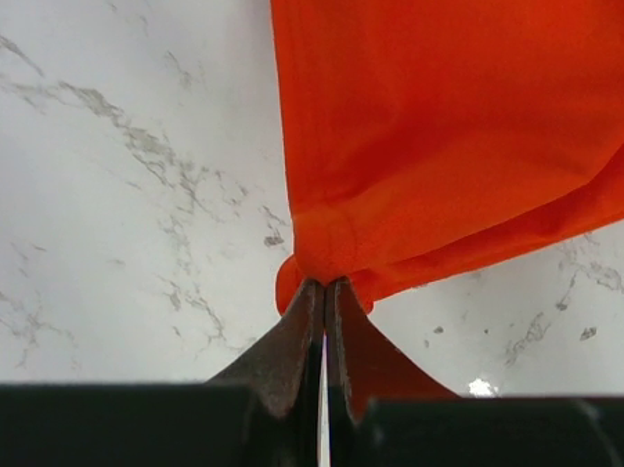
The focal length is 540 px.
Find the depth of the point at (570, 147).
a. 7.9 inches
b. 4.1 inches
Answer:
a. 7.9 inches
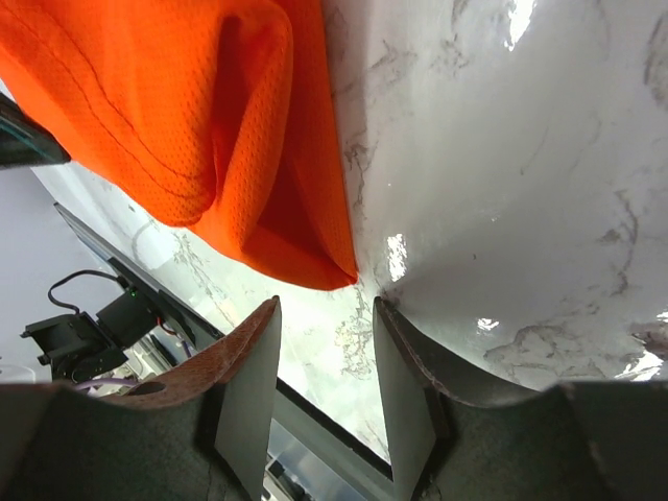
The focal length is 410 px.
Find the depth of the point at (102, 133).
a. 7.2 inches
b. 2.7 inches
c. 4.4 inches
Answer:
c. 4.4 inches
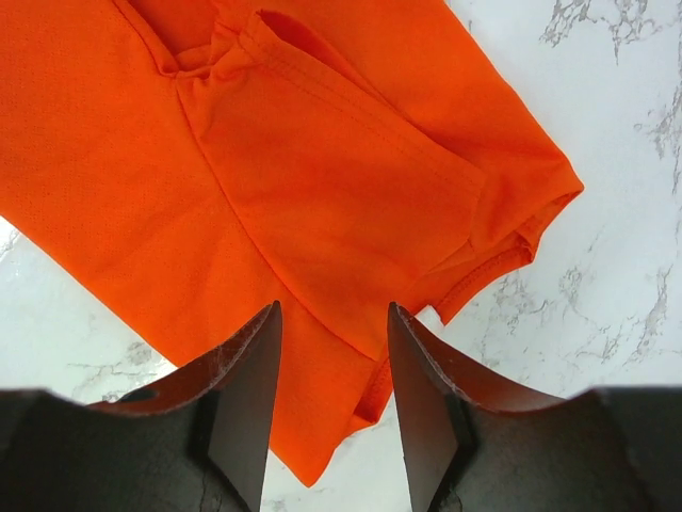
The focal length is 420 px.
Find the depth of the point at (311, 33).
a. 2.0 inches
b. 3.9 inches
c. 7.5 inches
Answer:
c. 7.5 inches
